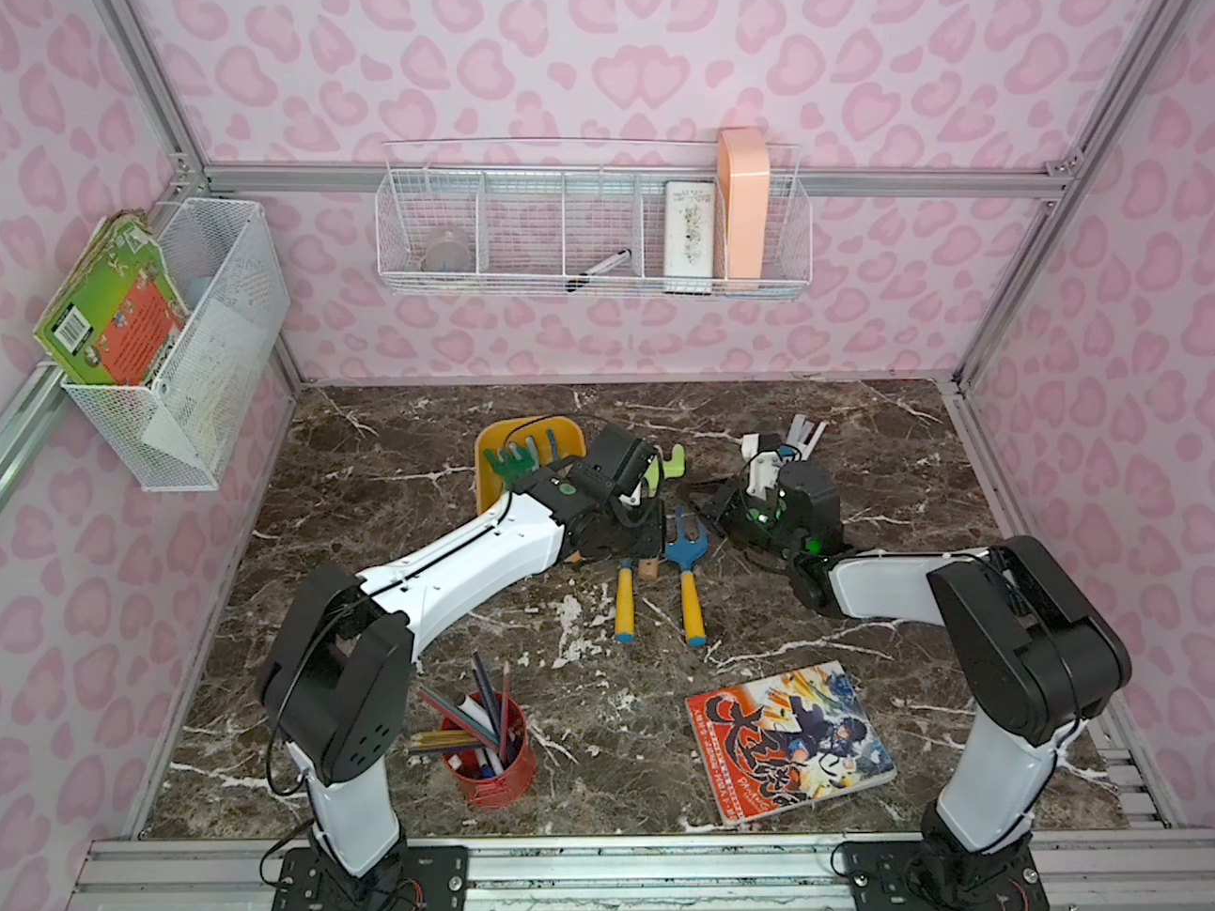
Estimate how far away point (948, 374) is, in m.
1.267
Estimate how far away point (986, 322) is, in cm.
116.7
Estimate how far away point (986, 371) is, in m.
1.231
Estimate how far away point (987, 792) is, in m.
0.592
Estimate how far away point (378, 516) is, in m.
1.065
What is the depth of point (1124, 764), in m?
0.849
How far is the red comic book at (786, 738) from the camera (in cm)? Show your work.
Edge pixels: (701, 762), (872, 713)
True size ≈ 22.0 cm
Apparent size = sqrt((872 - 701)^2 + (762 - 713)^2) = 178 px
Focal length ≈ 700 px
Depth = focal length * true size / apparent size = 700 * 22.0 / 178 = 86.5 cm
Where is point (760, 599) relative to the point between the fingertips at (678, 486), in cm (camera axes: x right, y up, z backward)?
11.6, -15.7, -2.9
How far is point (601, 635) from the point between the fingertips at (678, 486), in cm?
22.2
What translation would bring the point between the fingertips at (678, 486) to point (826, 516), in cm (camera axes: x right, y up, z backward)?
13.6, -1.8, 18.5
